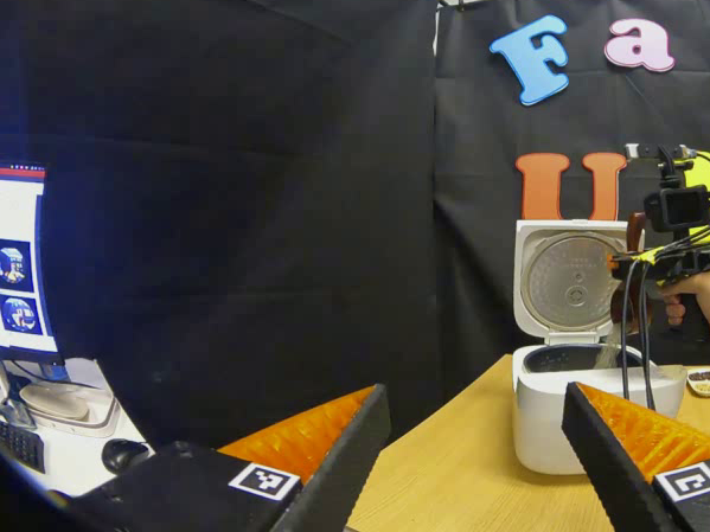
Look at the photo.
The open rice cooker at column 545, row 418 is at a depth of 362 mm.
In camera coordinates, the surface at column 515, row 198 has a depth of 987 mm.
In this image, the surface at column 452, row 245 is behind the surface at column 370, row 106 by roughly 162 mm.
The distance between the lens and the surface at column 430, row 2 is 991 mm.
